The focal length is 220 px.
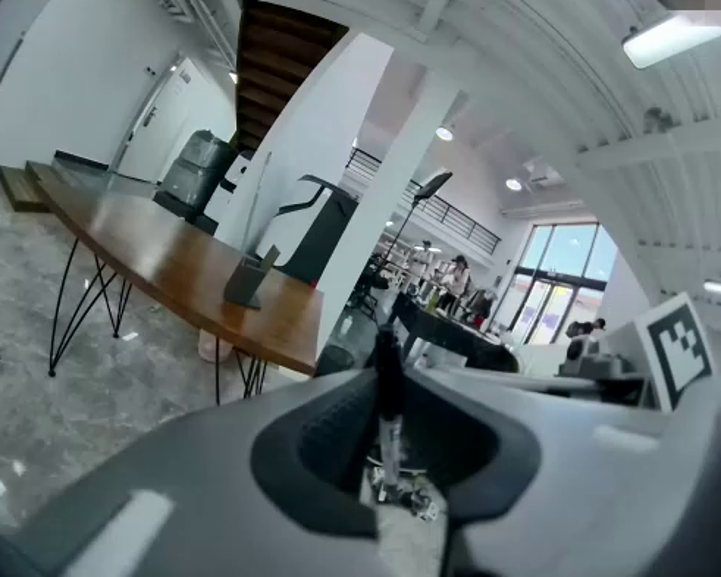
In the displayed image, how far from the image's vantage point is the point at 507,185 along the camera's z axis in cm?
515.7

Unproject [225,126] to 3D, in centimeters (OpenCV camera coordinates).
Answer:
(-276.4, -306.6, 335.0)

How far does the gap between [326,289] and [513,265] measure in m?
6.300

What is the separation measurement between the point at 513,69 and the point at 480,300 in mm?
5412

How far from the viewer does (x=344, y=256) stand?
4.217 feet

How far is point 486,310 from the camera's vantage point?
539.2 centimetres

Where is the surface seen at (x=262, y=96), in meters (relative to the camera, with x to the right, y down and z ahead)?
(-1.303, -2.340, 2.053)

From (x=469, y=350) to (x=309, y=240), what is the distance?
1.325m

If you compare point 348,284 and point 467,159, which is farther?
point 467,159

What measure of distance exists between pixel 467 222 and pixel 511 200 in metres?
1.736

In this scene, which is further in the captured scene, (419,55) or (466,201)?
(466,201)

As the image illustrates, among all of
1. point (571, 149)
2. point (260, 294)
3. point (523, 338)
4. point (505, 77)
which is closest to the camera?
point (260, 294)

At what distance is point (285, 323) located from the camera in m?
0.564

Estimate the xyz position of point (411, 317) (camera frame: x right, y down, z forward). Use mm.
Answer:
(266, 157, 1139)

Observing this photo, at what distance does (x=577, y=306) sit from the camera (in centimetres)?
358.9

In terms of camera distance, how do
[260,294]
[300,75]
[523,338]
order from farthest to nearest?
[523,338], [300,75], [260,294]

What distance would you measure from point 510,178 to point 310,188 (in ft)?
20.169

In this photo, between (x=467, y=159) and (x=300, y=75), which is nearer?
(x=300, y=75)

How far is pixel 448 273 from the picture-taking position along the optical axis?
11.643ft

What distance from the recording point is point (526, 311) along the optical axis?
4.802 metres

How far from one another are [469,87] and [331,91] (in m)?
1.149

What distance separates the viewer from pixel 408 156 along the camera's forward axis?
3.866ft

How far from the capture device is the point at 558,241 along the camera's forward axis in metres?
4.478
